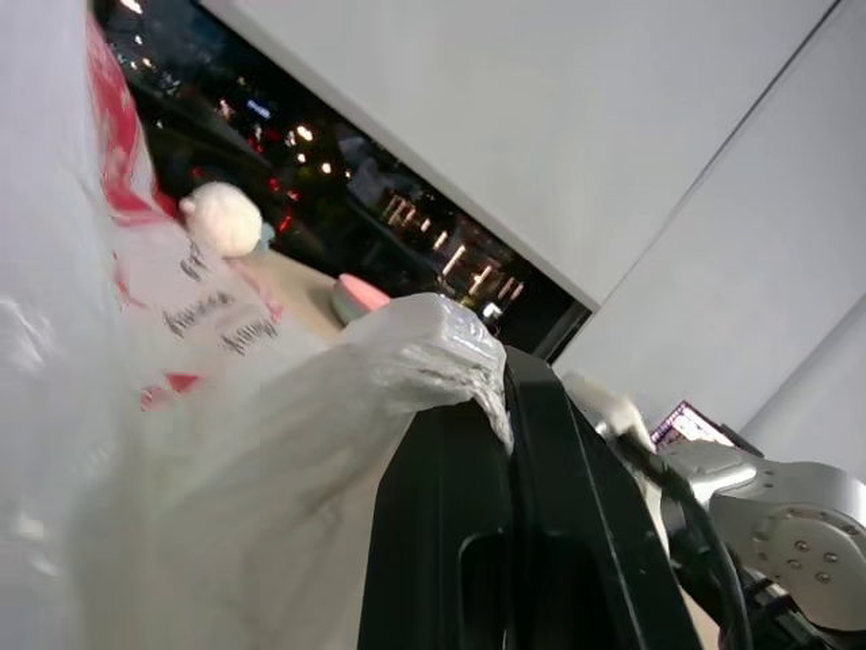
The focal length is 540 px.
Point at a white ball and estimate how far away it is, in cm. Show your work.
Location: (223, 220)
Edge pixels: (193, 191), (252, 249)
Size in pixels = sqrt((252 - 193)**2 + (249 - 191)**2) = 83 px
Actual size ~ 8.8 cm
Depth = focal length * actual size / size in pixels = 540 * 8.8 / 83 = 57.3 cm
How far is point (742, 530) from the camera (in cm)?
27.1
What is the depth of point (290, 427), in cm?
9.4
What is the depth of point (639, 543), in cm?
5.6
